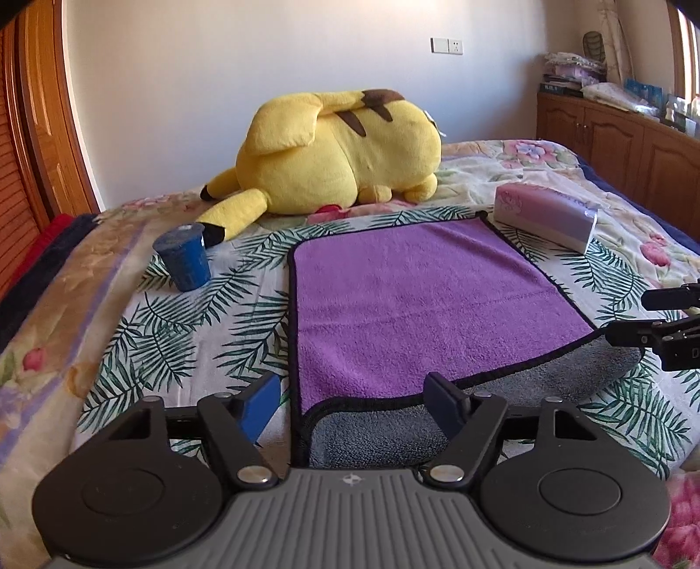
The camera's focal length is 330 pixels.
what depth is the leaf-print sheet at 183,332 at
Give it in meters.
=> Depth: 0.305 meters.
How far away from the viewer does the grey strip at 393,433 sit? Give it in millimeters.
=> Its depth is about 190 millimeters.
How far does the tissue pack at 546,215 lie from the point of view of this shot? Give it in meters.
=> Its depth is about 0.384 meters.
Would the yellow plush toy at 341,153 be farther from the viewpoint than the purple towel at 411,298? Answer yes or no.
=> Yes
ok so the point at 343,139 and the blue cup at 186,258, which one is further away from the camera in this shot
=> The point at 343,139.
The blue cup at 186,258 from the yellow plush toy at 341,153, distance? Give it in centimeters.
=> Roughly 32.6 centimeters.
